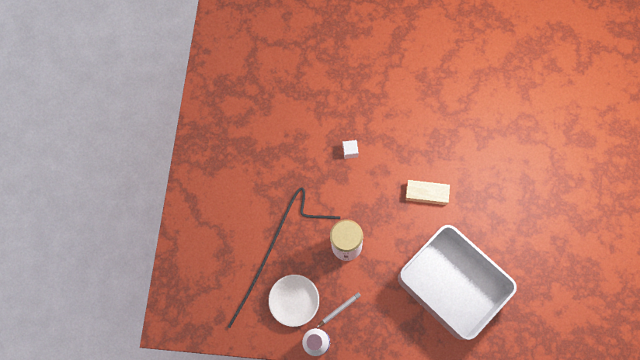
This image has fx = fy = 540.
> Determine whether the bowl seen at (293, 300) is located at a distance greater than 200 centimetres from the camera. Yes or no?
no
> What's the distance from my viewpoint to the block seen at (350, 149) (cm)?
122.7
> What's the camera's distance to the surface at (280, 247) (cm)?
120.2
